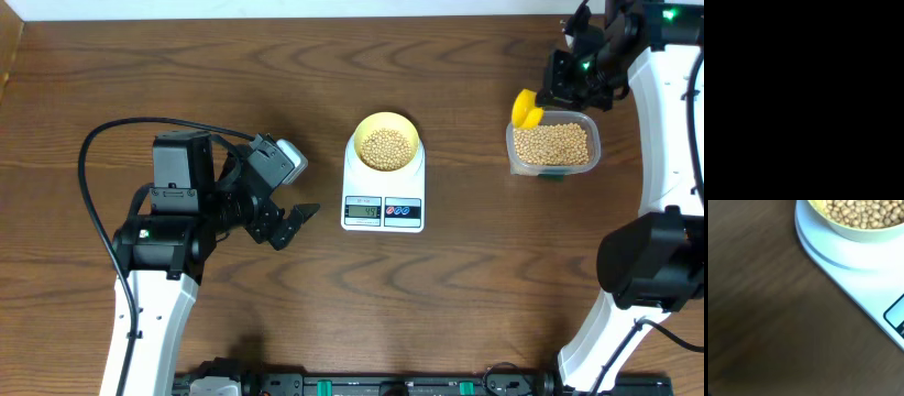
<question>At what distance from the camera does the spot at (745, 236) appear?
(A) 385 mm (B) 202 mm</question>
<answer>A</answer>
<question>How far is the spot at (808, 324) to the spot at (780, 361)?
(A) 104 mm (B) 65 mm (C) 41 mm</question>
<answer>C</answer>
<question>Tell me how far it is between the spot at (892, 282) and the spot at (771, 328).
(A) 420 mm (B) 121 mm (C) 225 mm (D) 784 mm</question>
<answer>B</answer>
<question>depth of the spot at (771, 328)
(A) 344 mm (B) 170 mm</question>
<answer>A</answer>
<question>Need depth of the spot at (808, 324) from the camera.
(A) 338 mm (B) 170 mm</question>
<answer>A</answer>
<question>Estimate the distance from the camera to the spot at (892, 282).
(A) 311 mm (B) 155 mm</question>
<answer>A</answer>
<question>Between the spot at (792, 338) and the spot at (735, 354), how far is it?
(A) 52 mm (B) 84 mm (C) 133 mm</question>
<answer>A</answer>
